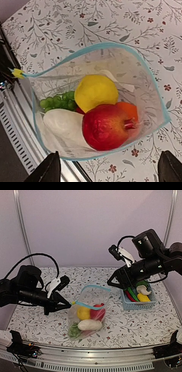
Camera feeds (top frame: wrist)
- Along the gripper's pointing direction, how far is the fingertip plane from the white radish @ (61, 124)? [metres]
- 0.163 metres
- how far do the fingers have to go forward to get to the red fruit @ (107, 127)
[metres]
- 0.123 metres
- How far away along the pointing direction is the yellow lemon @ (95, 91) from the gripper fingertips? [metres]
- 0.200 metres
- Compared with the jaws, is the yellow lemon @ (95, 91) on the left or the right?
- left
